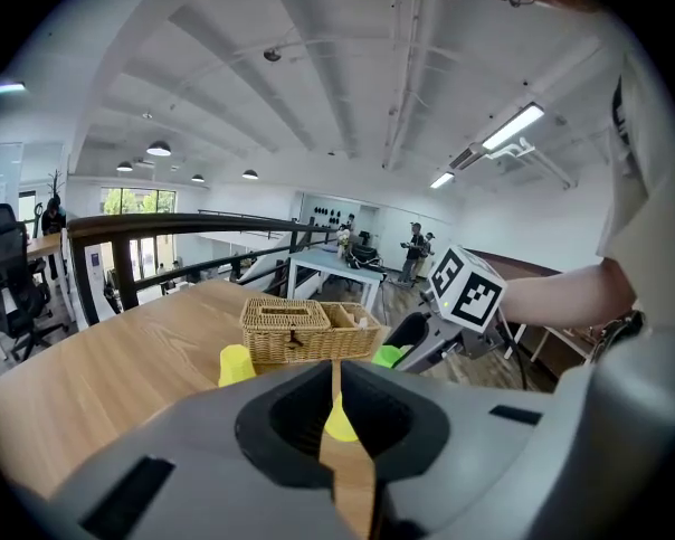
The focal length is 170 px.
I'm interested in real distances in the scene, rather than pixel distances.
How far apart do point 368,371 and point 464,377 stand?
2.06 meters

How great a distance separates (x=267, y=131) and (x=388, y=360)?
6.16 meters

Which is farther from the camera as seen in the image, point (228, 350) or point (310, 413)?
point (228, 350)

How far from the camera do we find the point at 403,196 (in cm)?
522.9

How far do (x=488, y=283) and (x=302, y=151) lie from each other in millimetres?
6753

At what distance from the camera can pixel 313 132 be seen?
4.06 meters

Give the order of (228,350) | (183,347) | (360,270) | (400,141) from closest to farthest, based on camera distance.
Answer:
(228,350) → (183,347) → (360,270) → (400,141)

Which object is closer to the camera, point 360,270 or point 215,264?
point 215,264

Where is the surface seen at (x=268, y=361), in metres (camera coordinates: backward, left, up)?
(-0.308, 0.143, -0.191)

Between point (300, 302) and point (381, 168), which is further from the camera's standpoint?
point (381, 168)

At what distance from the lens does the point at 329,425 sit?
0.656 ft

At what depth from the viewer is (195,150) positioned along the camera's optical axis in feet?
13.58

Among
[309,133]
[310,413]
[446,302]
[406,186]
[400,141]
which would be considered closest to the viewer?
[310,413]

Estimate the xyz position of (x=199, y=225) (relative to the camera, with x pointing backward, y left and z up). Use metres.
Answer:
(-0.595, 0.592, 0.200)

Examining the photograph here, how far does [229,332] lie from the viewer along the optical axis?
368mm

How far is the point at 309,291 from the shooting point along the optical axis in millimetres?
2426

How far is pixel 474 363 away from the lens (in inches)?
59.93

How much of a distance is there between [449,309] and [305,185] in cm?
633.0

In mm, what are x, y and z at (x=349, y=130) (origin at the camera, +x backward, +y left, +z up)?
(-3700, -322, 3638)

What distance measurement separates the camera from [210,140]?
376.3 cm

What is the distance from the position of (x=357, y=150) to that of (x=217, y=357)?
600.5cm

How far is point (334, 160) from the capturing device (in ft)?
17.25

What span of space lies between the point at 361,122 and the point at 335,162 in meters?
2.14
